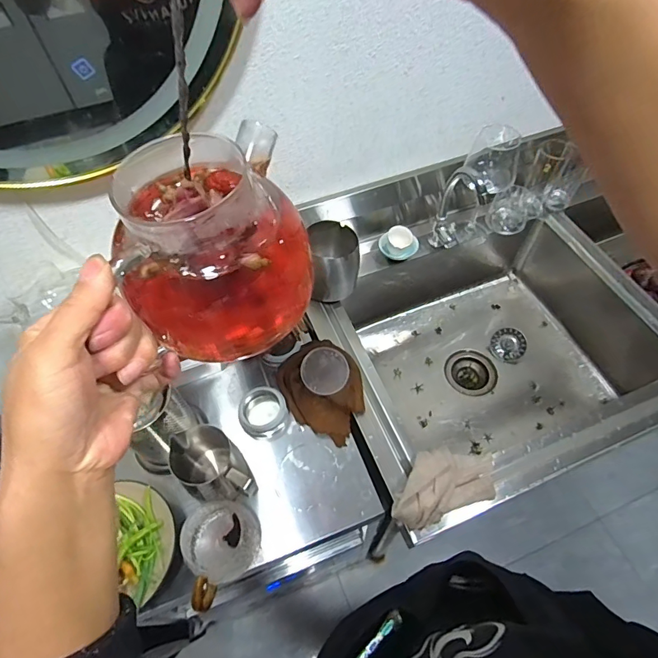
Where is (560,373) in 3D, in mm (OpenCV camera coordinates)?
(518, 99, 964)

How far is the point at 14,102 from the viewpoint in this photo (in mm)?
2074

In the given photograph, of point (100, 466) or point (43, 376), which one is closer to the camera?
point (43, 376)

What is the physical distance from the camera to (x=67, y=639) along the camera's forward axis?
21.3cm

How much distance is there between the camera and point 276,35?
58.0 cm

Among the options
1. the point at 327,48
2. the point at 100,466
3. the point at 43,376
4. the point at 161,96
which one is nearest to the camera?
the point at 43,376

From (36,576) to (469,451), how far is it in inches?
30.78

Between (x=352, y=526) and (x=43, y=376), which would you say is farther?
(x=352, y=526)

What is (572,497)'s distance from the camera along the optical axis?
127.5 centimetres

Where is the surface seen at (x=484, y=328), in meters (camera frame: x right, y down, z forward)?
(0.373, -0.001, 1.038)

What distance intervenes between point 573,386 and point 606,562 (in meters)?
0.679

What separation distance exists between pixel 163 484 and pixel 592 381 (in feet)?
2.821

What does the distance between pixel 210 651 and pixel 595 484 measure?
3.871 ft

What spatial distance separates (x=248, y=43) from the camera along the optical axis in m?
0.573

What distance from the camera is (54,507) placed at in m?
0.205

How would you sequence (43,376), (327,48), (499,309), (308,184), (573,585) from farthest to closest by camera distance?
(573,585) → (499,309) → (308,184) → (327,48) → (43,376)

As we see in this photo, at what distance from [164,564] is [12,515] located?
16.35 inches

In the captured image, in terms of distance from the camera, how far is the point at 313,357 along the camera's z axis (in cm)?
72.0

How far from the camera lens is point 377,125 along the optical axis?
74.4cm

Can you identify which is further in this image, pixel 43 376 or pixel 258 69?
pixel 258 69

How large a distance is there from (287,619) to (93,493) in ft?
3.820

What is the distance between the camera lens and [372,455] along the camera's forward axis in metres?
0.669

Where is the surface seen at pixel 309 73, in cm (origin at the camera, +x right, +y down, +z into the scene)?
(-2.9, -37.7, 63.7)
